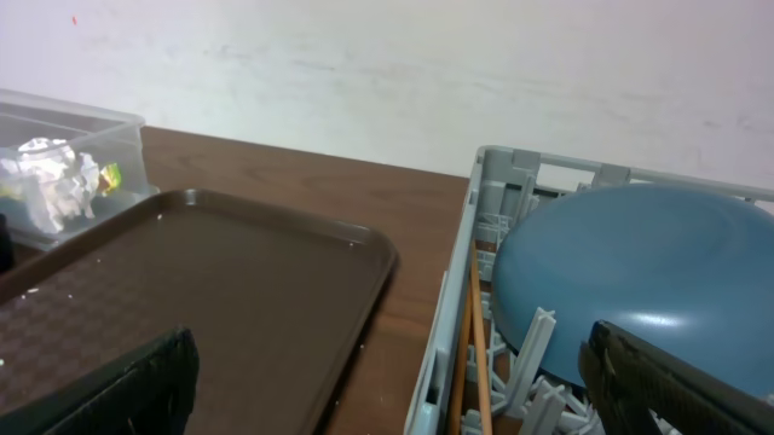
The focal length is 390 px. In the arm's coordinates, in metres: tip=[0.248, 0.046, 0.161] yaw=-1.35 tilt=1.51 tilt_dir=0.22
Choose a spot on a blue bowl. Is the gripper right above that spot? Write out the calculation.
Blue bowl: at (641, 255)
Spot straight below the gripper: below the image
Error right in the image ≈ 0.166 m
Error up in the image ≈ 0.140 m
Image right, in the arm's axes = (cos(yaw), sin(yaw)) = (cos(-1.35), sin(-1.35)) = (0.219, -0.976)
Image up, in the arm's axes = (-sin(yaw), cos(yaw)) = (0.976, 0.219)
Move = error right × image right + error up × image up = 0.166 × (0.219, -0.976) + 0.140 × (0.976, 0.219) = (0.173, -0.131) m
New position = tip + move = (0.248, 0.046) + (0.173, -0.131) = (0.421, -0.085) m
Length of the move = √(0.173² + (-0.131)²) = 0.217 m
Lined up (within 0.02 m)? 0.217 ≥ 0.02, so no
